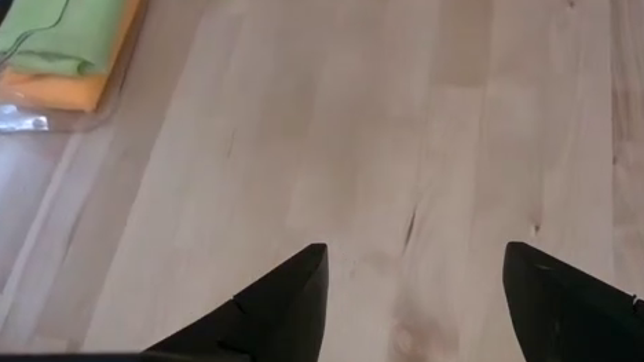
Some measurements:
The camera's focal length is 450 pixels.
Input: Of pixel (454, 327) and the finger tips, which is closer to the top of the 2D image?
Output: The finger tips.
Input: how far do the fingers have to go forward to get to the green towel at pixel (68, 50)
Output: 30.8 centimetres.
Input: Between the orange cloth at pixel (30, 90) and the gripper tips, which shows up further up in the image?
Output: The orange cloth at pixel (30, 90).
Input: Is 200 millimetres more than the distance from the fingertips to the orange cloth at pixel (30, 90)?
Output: No.
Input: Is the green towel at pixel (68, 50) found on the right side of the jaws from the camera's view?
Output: No.
